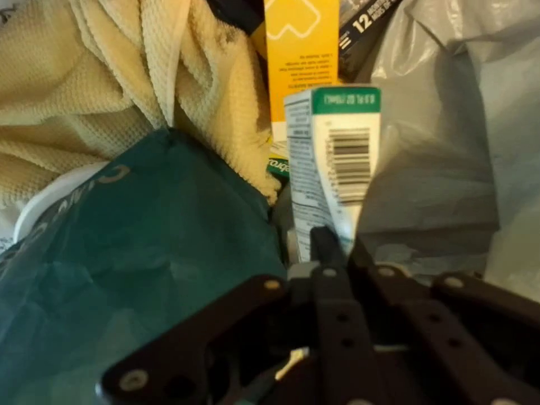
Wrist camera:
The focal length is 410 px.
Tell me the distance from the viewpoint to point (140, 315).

0.215 meters.

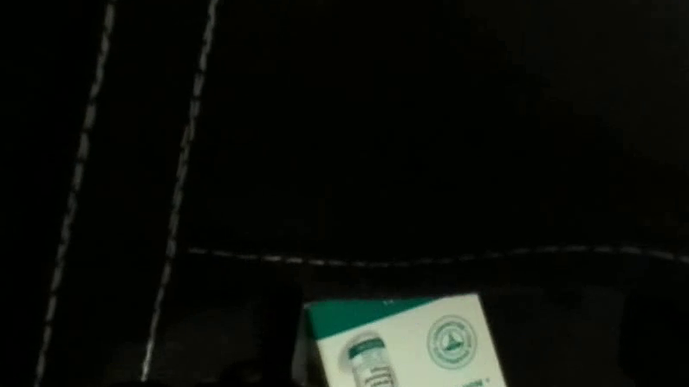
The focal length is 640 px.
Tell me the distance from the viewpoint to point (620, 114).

0.150 meters.

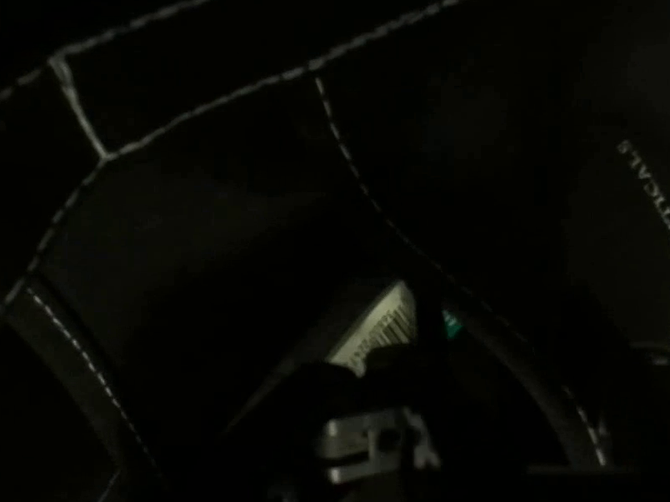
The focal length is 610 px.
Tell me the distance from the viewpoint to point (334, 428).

0.111 meters.

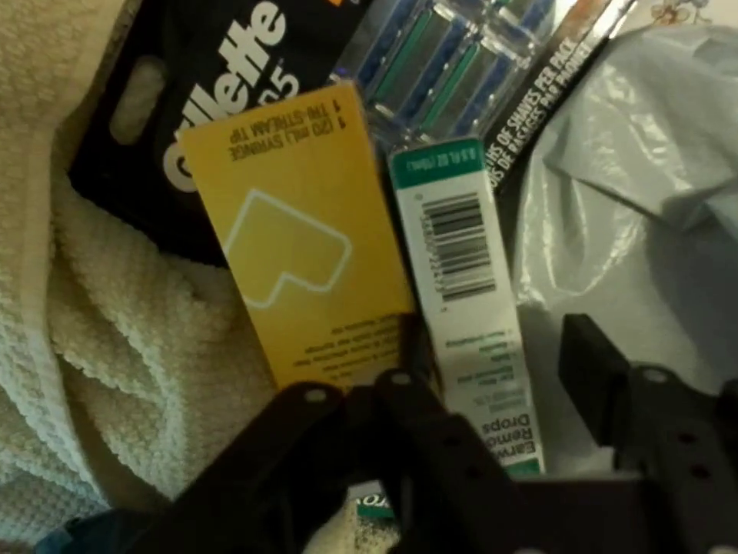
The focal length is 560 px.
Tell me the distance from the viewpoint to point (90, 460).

0.192 meters.

